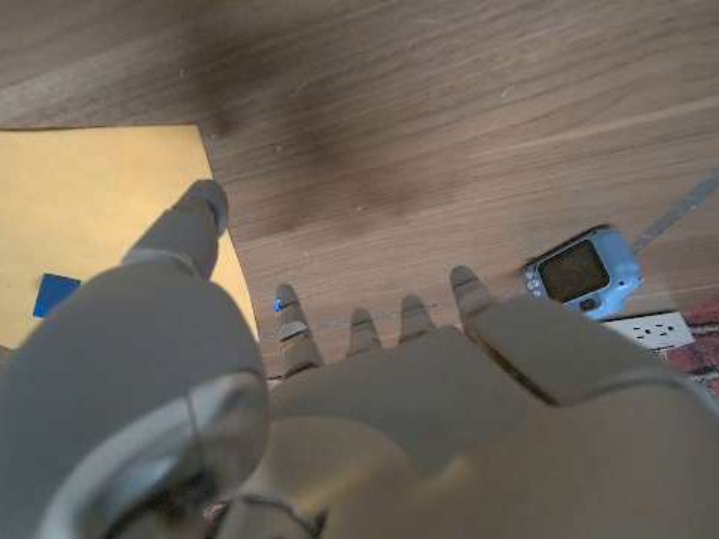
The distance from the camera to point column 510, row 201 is 25 cm.
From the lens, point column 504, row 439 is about 6 cm away.
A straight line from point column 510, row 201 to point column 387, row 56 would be 15 cm long.
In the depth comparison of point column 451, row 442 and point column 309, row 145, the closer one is point column 451, row 442.
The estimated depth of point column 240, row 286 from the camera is 31 cm.
